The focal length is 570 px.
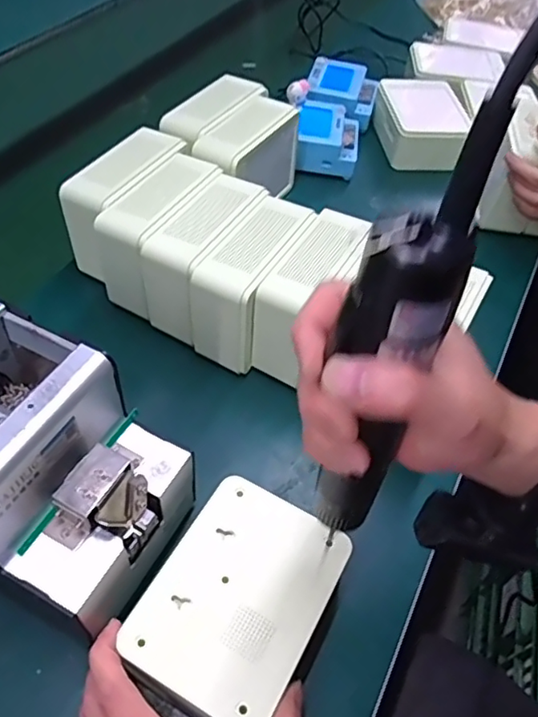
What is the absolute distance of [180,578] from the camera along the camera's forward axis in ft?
1.17

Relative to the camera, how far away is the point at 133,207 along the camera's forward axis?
1.666 feet

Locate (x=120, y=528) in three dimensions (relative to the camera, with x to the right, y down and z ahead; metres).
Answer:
(-0.092, 0.105, 0.346)

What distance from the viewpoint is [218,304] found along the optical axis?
471 millimetres

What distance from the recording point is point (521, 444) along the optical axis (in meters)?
0.27

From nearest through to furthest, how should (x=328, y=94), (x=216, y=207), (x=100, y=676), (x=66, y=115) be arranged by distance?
(x=100, y=676)
(x=216, y=207)
(x=328, y=94)
(x=66, y=115)

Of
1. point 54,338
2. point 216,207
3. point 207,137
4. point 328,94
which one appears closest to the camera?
point 54,338

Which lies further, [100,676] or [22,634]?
[22,634]

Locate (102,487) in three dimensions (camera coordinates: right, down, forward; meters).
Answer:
(-0.100, 0.077, 0.337)

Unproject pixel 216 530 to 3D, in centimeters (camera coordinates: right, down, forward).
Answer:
(-3.5, 11.6, 37.9)

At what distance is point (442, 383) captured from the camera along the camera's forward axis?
227 mm

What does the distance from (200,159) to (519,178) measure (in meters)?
0.34

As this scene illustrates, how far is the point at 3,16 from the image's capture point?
1.01 meters

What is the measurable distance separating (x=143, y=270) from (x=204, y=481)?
197 millimetres

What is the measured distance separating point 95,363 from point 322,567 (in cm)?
19.6

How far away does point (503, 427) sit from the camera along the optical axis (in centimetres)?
26.2

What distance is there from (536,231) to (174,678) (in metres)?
0.62

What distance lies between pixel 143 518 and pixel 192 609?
0.07m

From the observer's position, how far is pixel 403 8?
1167 millimetres

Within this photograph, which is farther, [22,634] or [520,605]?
[520,605]

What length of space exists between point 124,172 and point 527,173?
41.0cm

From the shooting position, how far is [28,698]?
34.7 centimetres

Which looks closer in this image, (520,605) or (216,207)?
(216,207)
